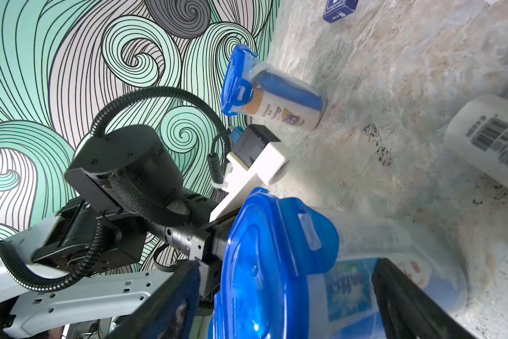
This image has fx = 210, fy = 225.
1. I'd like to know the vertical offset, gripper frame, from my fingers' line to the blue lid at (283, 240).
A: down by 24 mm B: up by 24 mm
B
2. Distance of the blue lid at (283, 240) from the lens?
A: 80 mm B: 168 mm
A
